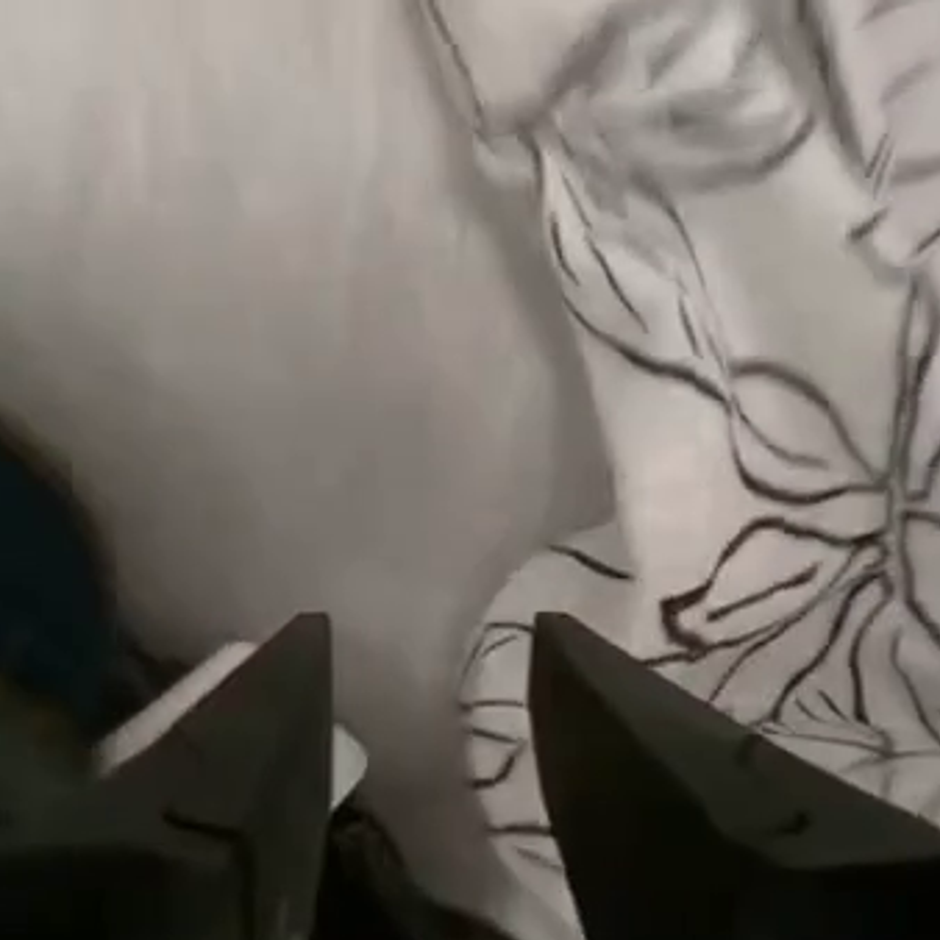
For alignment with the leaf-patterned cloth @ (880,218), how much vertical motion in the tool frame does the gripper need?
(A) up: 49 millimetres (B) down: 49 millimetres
(A) up: 49 millimetres
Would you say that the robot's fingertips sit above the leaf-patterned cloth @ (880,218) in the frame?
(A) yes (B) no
(B) no
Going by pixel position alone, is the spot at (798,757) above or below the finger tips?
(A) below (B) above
(A) below
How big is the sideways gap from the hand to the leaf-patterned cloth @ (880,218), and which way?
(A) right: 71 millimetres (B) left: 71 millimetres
(A) right: 71 millimetres
